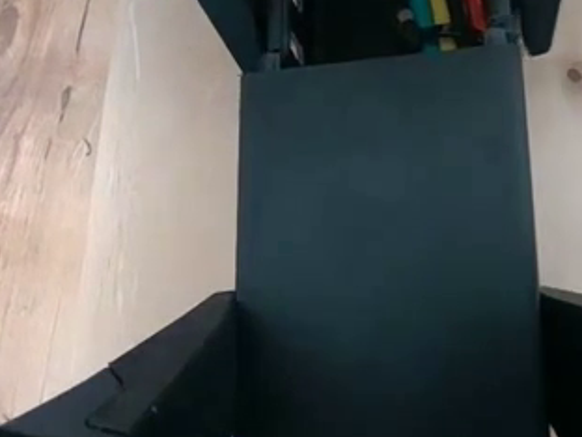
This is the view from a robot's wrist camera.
Of the cover at (269, 337) and the surface at (71, 206), the one nearer the lens is the cover at (269, 337).
The surface at (577, 129) is at a depth of 137 mm.
Relative to the camera, the surface at (566, 325) sits at a depth of 89 mm.
Between the surface at (258, 331) and the surface at (45, 170), the lens is nearest to the surface at (258, 331).
The depth at the surface at (478, 2) is 102 mm.
Between the cover at (269, 337) and the surface at (71, 206), the distance is 91 mm.
The segment joining the surface at (45, 170) and the surface at (577, 129) has a length of 140 mm.
In camera coordinates, the surface at (252, 421) has a depth of 99 mm.
